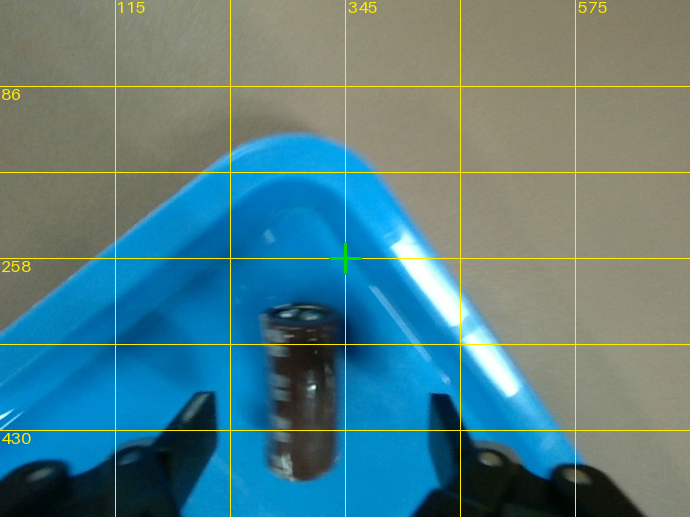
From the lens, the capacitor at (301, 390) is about 14.1cm away.
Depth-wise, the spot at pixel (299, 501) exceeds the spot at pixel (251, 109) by 2.9cm.
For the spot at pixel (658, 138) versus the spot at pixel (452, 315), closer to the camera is the spot at pixel (452, 315).
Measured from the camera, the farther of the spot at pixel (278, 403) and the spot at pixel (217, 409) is the spot at pixel (217, 409).
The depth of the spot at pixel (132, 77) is 14.7cm.
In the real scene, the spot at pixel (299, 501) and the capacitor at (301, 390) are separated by 7.4cm, point to point.
